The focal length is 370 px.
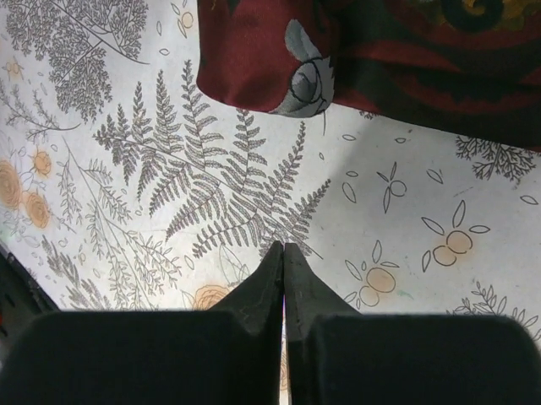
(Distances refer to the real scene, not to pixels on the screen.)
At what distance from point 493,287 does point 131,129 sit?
7.89 inches

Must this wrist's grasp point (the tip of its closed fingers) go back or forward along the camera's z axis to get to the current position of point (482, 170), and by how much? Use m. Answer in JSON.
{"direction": "back", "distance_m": 0.018}

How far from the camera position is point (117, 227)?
0.784 ft

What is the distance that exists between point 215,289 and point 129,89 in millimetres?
124

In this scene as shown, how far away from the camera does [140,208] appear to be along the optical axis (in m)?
0.225

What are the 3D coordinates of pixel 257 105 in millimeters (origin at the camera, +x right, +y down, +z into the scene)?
(-4, -30, 114)

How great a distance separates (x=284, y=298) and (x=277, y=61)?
6.6cm

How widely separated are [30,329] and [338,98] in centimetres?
13.8

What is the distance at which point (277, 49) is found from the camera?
10.3cm

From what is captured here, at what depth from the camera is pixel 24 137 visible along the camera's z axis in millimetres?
273

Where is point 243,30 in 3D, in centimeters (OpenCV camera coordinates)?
(-0.8, -5.0, 10.8)

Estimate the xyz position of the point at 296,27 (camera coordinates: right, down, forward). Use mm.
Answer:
(7, -48, 100)

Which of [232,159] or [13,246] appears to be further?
[13,246]

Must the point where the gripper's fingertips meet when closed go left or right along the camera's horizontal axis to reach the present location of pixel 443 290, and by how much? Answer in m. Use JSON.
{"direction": "right", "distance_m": 0.064}

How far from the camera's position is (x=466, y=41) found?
11.9 centimetres

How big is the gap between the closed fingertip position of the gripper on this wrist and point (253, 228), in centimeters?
4.1

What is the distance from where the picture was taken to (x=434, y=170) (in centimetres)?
13.9

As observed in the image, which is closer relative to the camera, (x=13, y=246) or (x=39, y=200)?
(x=39, y=200)

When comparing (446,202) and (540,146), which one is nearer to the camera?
(540,146)

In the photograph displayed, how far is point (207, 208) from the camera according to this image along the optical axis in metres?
0.199

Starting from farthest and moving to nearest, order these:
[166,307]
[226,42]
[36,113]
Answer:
[36,113] → [166,307] → [226,42]

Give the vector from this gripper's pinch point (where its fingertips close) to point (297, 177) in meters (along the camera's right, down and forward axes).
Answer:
(0.007, -0.032, 0.020)

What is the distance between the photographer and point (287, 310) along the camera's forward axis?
84 millimetres

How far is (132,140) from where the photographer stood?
0.218 meters

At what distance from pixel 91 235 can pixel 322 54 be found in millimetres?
212

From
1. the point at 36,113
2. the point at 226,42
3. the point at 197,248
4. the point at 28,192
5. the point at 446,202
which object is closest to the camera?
the point at 226,42

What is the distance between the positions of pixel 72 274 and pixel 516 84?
293 millimetres
